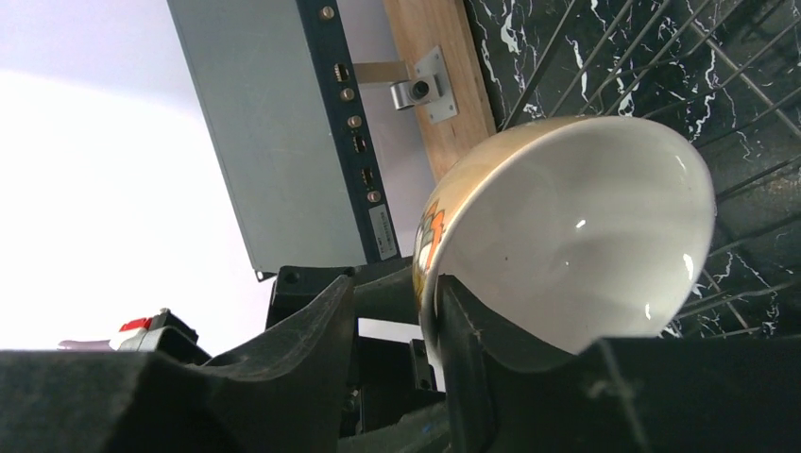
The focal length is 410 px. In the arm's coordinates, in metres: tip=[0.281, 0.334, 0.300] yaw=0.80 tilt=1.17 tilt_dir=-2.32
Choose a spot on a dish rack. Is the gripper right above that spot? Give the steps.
Dish rack: pixel (688, 63)
Going straight down, the gripper lands at: (579, 205)
Gap right in the picture ≈ -0.095 m (as if seen from straight overhead; perspective puts the point's pixel right of the landing spot)
Gap up in the picture ≈ -0.024 m (as if seen from straight overhead; perspective puts the point's pixel above the landing spot)
Picture right, in the arm's axes = (cos(yaw), sin(yaw)) = (cos(0.80), sin(0.80)) = (0.697, 0.717)
Picture up, in the arm's axes = (-sin(yaw), cos(yaw)) = (-0.717, 0.697)
Move = gap right × picture right + gap up × picture up = -0.095 × (0.697, 0.717) + (-0.024) × (-0.717, 0.697) = (-0.049, -0.085) m
Goal = tip + move = (0.281, 0.334) + (-0.049, -0.085) = (0.232, 0.249) m
Length of the move = √((-0.049)² + (-0.085)²) = 0.098 m
Lined up (within 0.02 m)? 0.098 ≥ 0.02, so no
